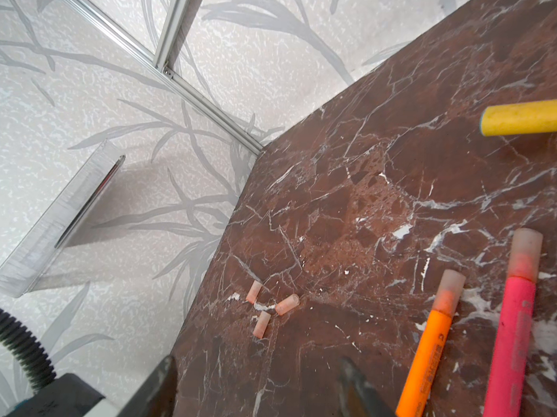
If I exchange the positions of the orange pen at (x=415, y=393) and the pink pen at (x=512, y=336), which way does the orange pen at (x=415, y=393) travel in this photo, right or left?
right
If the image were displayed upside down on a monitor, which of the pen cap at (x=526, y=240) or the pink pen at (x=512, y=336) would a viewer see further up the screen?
the pink pen
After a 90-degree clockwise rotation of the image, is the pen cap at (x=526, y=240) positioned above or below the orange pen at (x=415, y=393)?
below
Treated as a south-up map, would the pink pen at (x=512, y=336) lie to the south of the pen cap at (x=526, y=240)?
no
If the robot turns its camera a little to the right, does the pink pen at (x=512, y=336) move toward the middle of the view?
yes
